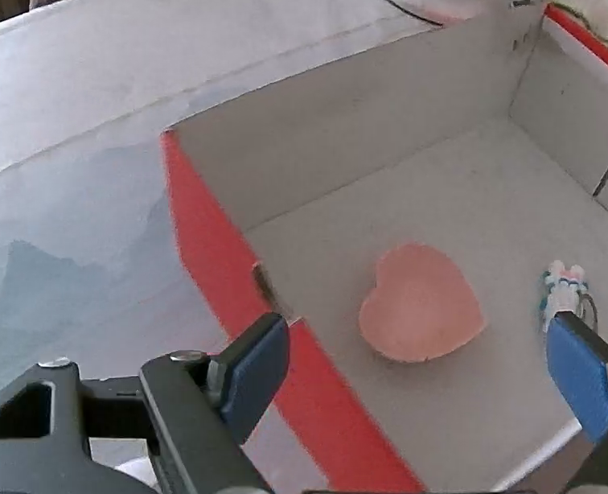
Prompt: Give a pixel on a pink heart-shaped dish, and its distance along the optical axis in mm. It may not be in the frame, in which case answer 'n/a'.
Response: column 422, row 317, 319 mm

Prompt: Where in the image can you see a red-sided box? It may not be in the frame, in which case answer 'n/a'.
Response: column 209, row 224

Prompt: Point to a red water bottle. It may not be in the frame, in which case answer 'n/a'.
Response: n/a

